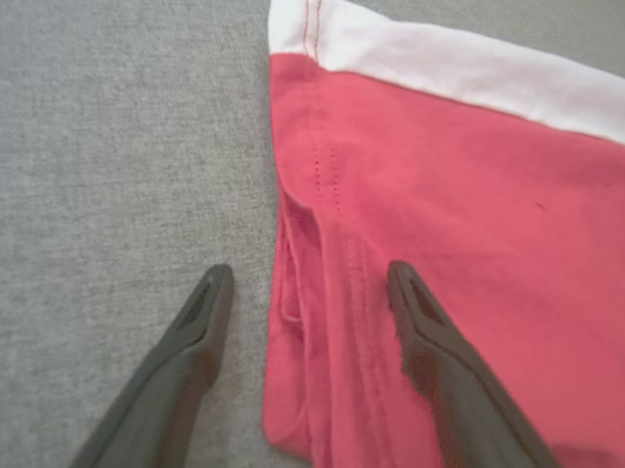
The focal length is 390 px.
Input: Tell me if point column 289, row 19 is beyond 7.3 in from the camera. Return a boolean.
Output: false
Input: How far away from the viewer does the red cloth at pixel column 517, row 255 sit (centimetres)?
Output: Seen from the camera, the red cloth at pixel column 517, row 255 lies at a depth of 11.6 cm.
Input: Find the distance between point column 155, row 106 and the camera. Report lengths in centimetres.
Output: The estimated depth of point column 155, row 106 from the camera is 11.9 cm.
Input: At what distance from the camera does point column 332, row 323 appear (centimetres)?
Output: The camera is separated from point column 332, row 323 by 9.4 cm.
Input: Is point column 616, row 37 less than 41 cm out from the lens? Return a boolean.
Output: true
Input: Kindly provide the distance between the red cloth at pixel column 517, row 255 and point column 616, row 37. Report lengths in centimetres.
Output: Taking depth into account, the red cloth at pixel column 517, row 255 and point column 616, row 37 are 23.9 cm apart.
